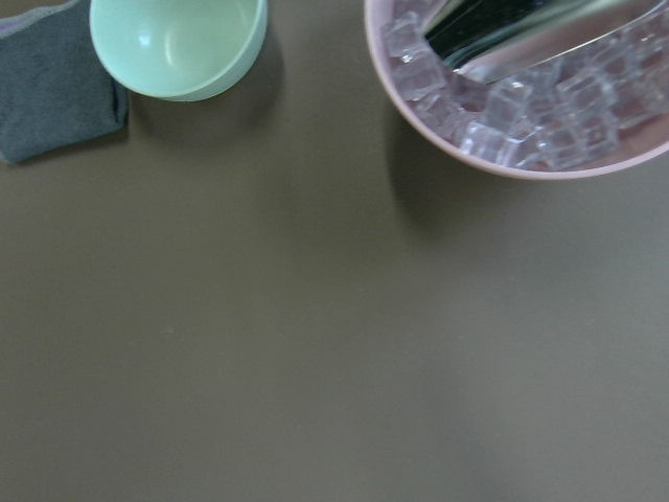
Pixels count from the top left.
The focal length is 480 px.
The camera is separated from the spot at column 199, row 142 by 0.397 m.
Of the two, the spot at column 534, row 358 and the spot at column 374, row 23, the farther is the spot at column 534, row 358.
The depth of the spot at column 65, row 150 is 0.421 m.
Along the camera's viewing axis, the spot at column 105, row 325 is 0.403 m out.
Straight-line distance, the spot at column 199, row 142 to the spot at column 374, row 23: 0.183 m.
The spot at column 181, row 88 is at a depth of 0.385 m.
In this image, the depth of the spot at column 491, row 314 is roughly 0.344 m.
